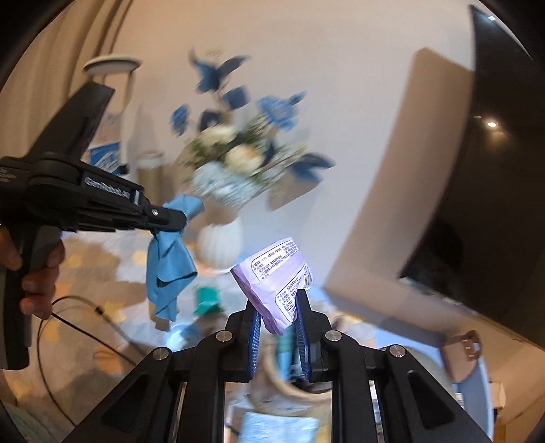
Question: Estimate the distance between the camera and the spot at (224, 170).
A) 12.9 cm B) 47.8 cm C) 30.9 cm D) 20.0 cm
Answer: C

Question: How far apart, point to point, are the spot at (187, 292) and the spot at (414, 330)?
A) 51.9 cm B) 219.1 cm C) 106.7 cm
Answer: A

Question: Assess if the spot at (414, 330) is at a larger distance from the camera than the spot at (183, 205).
A) Yes B) No
Answer: A

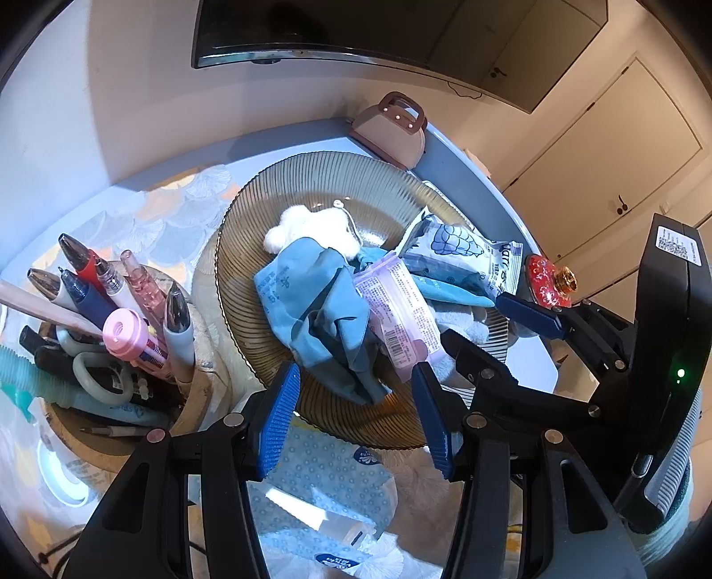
Question: Estimate the distance between the camera and the spot at (147, 231).
A) 21.3 cm B) 40.6 cm
Answer: A

Question: How far apart, point to point, are the spot at (227, 179) and the spot at (545, 195)?
A) 345.0 cm B) 244.0 cm
Answer: B

Question: Assess if the spot at (227, 179) is at a larger distance from the camera than the spot at (545, 195).
A) Yes B) No
Answer: B

